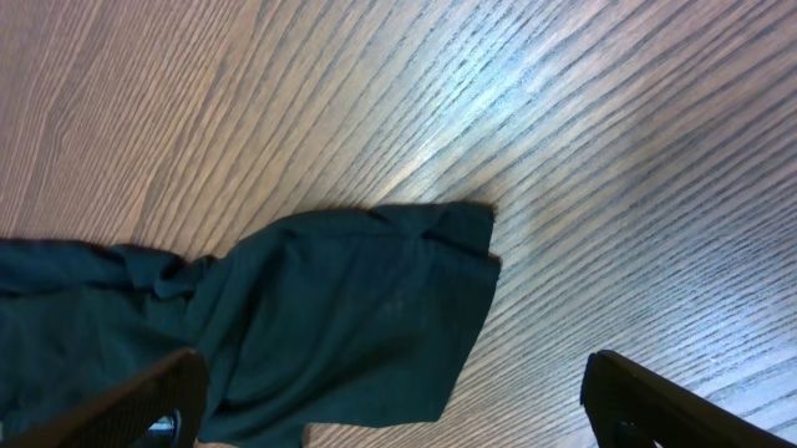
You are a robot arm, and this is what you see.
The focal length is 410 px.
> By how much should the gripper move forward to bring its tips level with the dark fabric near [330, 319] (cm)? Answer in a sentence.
The approach-axis offset between the TCP and the dark fabric near [330, 319] is 11.9 cm.
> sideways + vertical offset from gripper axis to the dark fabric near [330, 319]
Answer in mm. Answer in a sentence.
The alignment correction needed for the dark fabric near [330, 319] in the end effector's frame is 38 mm left and 78 mm down.
